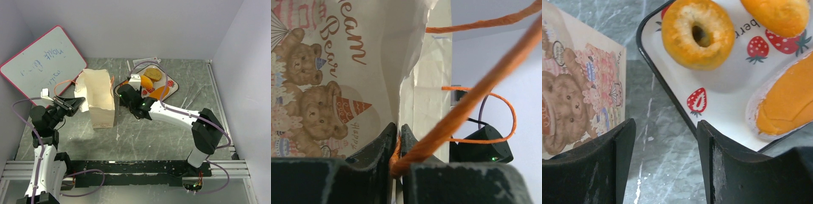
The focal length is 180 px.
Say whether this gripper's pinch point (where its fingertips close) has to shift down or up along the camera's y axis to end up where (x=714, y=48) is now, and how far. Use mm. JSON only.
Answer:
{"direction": "up", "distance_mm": 81}

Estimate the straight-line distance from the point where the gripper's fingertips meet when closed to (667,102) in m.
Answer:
0.14

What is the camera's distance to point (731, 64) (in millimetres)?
283

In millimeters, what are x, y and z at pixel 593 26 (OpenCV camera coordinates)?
(-149, -134, 321)

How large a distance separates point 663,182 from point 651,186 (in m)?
0.02

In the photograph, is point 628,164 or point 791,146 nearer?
point 628,164

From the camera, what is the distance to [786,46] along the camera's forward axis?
27.6 cm

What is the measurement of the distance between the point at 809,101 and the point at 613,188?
23.2 cm

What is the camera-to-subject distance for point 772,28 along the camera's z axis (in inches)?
9.85

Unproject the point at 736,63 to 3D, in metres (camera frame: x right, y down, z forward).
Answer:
(0.091, -0.059, 0.282)

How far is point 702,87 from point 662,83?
6.2 centimetres

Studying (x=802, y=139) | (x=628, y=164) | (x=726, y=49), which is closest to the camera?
(x=628, y=164)

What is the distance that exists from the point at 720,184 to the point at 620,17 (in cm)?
32.2

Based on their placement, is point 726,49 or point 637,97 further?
point 637,97

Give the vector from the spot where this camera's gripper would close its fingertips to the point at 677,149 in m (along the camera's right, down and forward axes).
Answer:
(0.009, 0.053, 0.132)

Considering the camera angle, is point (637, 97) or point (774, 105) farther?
point (637, 97)

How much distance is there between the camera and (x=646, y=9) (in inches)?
12.33

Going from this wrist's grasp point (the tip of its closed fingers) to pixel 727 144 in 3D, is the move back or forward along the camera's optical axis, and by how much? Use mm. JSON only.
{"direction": "back", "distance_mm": 55}

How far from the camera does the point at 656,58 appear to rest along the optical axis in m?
0.29

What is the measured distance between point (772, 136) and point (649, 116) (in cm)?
17.5

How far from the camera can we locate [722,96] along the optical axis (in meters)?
0.28

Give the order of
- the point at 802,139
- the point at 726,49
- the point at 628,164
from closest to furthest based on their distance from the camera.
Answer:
the point at 628,164 → the point at 726,49 → the point at 802,139

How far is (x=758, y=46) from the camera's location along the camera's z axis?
281 millimetres

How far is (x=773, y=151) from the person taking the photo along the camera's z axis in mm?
265

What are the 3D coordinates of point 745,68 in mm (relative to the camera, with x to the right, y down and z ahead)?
(103, -50, 280)

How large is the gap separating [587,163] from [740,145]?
70mm

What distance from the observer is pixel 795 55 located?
0.898ft
